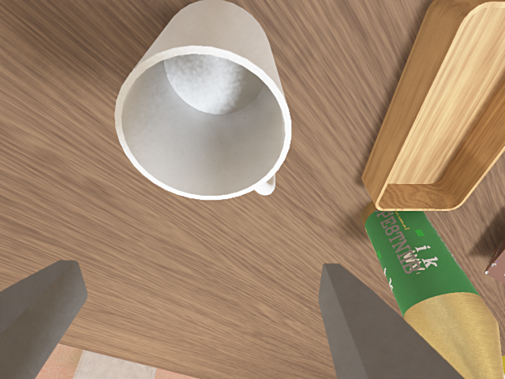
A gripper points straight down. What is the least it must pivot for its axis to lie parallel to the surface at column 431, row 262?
around 0°

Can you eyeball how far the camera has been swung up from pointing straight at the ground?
around 42°

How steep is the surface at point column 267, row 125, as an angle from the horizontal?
around 90°

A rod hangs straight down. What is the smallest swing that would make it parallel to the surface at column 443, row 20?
around 0°

